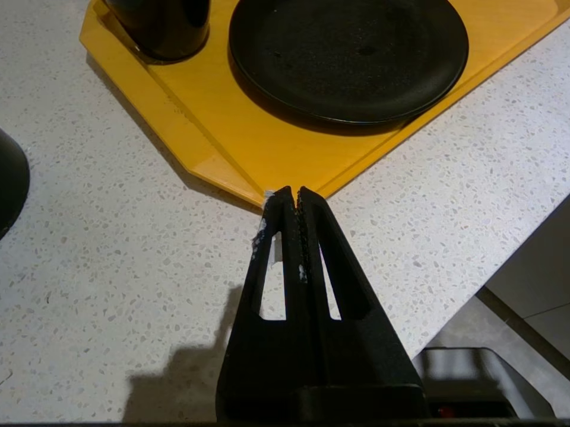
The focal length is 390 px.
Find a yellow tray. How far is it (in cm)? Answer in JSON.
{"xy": [255, 153], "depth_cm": 29.6}
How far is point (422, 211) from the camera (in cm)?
27.3
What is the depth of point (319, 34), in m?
0.35
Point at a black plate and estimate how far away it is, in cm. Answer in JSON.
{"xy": [357, 61], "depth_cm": 32.7}
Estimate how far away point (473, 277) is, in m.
0.25
